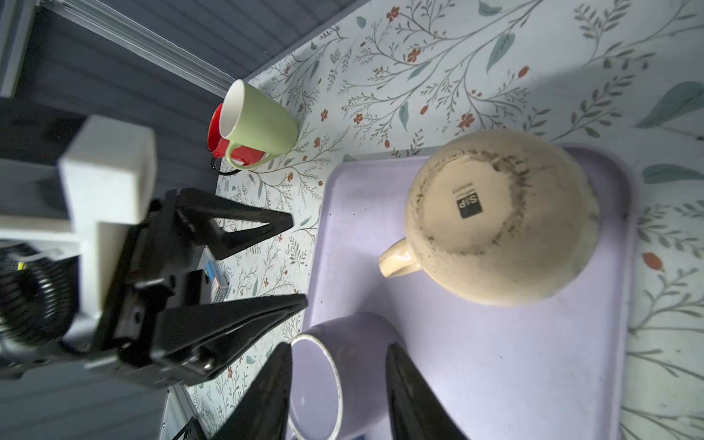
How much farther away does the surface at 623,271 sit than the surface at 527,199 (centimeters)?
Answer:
3.1 centimeters
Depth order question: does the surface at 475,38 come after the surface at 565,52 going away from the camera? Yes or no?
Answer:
Yes
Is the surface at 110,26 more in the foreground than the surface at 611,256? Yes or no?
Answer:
No
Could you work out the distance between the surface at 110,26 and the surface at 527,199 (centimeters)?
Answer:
79.7 centimeters
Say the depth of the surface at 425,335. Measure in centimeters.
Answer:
22.1 centimeters
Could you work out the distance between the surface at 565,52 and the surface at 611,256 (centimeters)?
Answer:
14.1 centimeters
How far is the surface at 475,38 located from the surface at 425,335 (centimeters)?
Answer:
26.3 centimeters
